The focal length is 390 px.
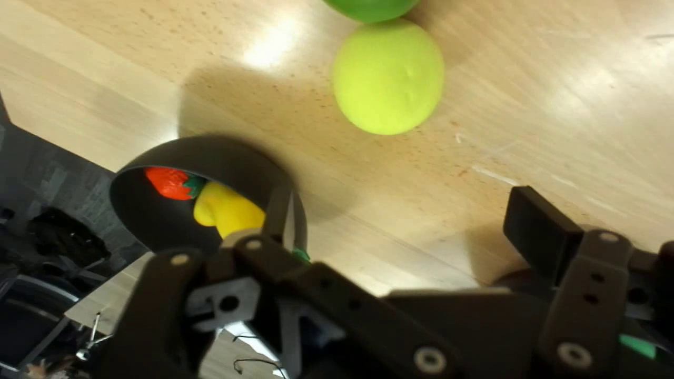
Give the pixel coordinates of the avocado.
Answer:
(371, 7)

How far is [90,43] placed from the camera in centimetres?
28.9

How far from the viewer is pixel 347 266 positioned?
0.39m

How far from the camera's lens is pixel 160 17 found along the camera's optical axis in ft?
0.84

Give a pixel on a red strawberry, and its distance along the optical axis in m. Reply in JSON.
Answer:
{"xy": [171, 183], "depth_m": 0.318}

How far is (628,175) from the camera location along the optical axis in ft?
0.77

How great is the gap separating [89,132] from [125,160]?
0.125 feet

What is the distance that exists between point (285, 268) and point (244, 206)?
20.5cm

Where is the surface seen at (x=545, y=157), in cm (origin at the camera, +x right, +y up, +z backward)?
(13.0, 2.1, -24.2)

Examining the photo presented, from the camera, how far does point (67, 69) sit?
315mm

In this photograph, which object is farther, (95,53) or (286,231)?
(95,53)

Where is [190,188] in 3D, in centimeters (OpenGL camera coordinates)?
(-12.4, 0.3, -32.4)

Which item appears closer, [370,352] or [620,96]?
[370,352]

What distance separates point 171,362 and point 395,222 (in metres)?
0.27

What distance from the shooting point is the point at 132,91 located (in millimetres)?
310

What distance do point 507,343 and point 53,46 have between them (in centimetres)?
36.9

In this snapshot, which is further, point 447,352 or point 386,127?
point 386,127

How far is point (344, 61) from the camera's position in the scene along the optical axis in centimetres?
20.1

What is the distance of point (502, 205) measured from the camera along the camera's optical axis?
278 mm

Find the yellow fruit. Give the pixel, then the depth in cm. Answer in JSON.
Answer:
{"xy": [389, 79], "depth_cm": 19.4}
